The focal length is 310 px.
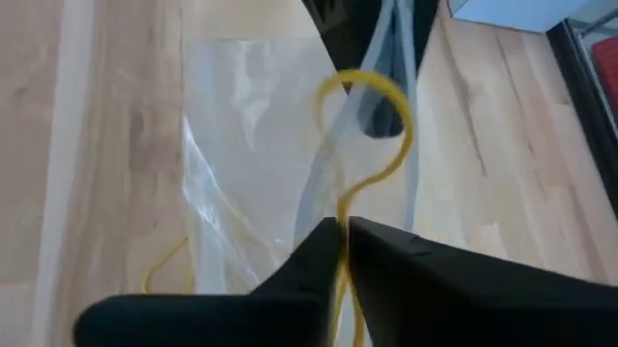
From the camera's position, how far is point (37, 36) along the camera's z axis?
21.2 centimetres

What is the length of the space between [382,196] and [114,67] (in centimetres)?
22.7

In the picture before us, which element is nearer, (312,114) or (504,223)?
(312,114)

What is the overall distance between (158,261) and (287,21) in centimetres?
22.7

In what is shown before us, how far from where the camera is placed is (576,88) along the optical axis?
39.2 centimetres

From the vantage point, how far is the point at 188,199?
21.3 cm

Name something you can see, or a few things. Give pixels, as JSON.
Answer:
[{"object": "yellow rubber band", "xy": [377, 106]}]

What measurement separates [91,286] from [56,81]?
13.8cm

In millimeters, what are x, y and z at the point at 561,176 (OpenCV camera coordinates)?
(279, 1, 344)

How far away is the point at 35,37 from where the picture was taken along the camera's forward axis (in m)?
0.212

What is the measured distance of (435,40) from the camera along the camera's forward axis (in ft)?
1.125

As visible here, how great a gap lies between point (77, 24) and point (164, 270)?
0.187 metres

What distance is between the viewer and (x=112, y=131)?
21.0 centimetres

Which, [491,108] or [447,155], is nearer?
[447,155]

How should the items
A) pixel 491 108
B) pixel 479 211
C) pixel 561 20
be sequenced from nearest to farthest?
pixel 479 211, pixel 491 108, pixel 561 20

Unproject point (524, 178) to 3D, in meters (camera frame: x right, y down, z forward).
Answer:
(0.224, 0.003, 0.325)

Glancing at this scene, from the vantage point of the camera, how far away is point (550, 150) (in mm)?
351

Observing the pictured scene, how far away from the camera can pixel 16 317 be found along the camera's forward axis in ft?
0.550
